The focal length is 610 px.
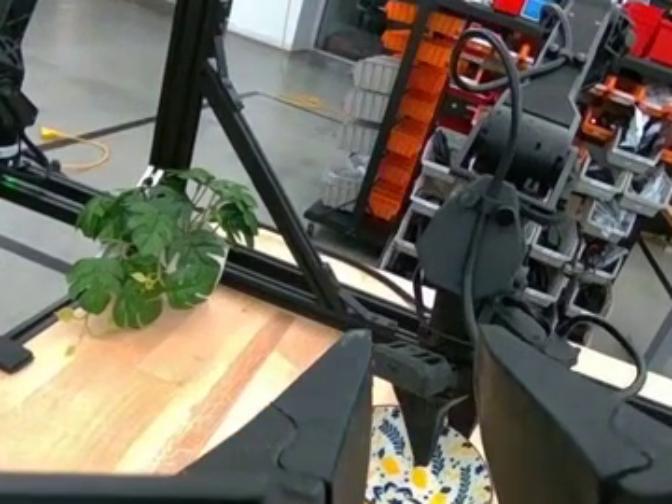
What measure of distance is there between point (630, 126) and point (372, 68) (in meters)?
1.232

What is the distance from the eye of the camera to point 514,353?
0.302 feet

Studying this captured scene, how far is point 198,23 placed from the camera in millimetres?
609

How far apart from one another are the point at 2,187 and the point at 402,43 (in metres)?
2.288

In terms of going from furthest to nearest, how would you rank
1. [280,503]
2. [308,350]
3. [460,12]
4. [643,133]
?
[460,12] > [643,133] > [308,350] > [280,503]

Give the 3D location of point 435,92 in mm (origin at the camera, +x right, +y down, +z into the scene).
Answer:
(436, -692, 2603)

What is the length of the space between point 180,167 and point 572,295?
76.83 inches

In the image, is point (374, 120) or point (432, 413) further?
point (374, 120)

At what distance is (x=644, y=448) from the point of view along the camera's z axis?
0.203 ft

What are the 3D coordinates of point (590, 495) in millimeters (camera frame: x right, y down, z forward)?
(27, 25, 62)

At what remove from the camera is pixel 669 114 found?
1.929 metres

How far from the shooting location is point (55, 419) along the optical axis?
0.456 metres

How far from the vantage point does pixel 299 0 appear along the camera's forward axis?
5345 mm

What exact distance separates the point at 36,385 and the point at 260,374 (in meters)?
0.185

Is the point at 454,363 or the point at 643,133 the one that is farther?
the point at 643,133

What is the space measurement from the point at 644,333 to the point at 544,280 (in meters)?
1.019

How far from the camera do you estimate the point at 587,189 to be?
202.6cm

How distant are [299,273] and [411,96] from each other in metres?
2.107

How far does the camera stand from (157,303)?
1.886 feet

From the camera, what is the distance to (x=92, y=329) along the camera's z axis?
561 millimetres

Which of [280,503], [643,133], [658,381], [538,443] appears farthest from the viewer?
[643,133]

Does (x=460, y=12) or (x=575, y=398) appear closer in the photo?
(x=575, y=398)

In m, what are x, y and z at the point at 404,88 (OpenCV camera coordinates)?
(0.302, -0.716, 2.636)
